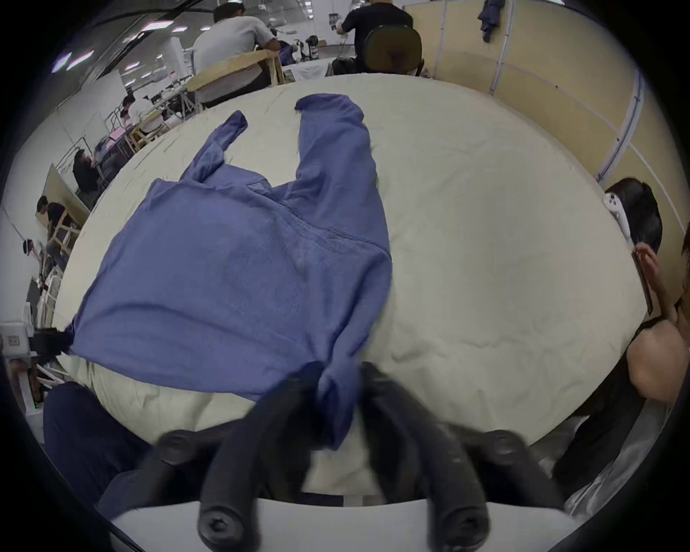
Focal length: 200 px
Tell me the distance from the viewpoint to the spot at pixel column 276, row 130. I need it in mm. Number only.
294
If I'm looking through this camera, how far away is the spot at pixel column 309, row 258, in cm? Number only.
14.2
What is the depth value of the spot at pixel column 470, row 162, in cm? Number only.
22.1
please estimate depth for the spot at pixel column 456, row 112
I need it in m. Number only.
0.332
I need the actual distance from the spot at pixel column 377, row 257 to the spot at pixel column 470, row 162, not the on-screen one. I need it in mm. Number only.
226
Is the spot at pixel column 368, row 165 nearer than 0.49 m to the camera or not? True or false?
true
